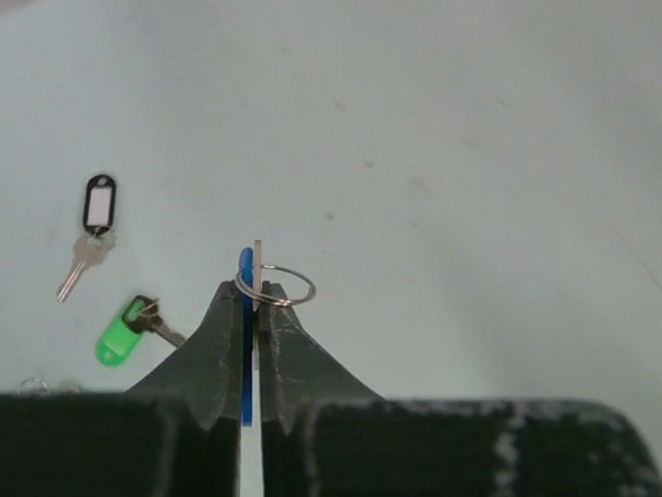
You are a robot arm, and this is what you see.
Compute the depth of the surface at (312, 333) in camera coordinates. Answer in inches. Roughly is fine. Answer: Around 15 in
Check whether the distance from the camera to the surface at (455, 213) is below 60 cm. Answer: Yes
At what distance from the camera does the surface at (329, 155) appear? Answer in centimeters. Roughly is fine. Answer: Around 40 cm
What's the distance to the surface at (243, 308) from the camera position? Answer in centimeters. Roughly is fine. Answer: Around 12 cm
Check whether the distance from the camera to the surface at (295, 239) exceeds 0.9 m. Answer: No
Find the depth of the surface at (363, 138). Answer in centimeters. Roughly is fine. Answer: Around 41 cm
